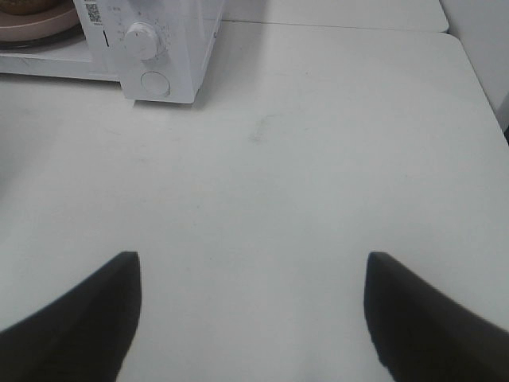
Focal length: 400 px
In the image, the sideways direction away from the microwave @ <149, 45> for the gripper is right.
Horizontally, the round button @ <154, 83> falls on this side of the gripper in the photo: left
